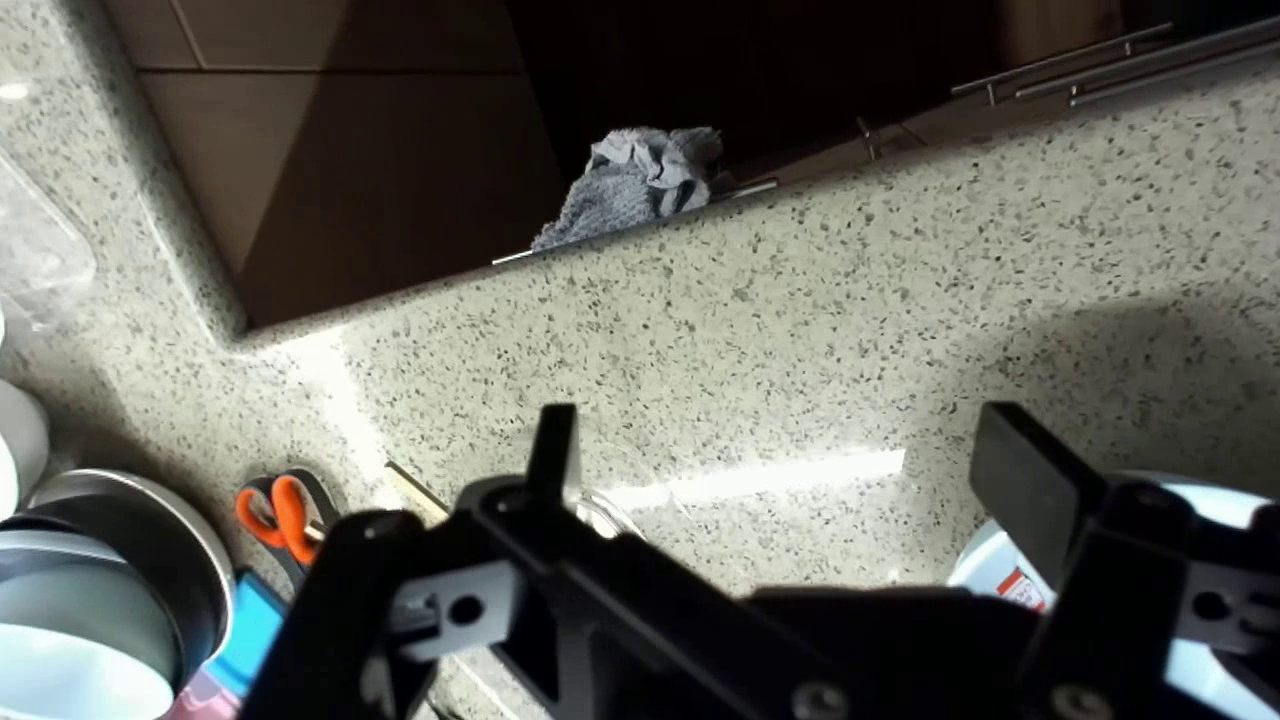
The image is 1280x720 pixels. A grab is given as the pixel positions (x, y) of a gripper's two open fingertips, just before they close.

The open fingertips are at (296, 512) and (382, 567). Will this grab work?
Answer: No

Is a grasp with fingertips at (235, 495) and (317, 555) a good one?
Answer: Yes

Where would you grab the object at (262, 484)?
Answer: [[238, 475], [330, 540]]

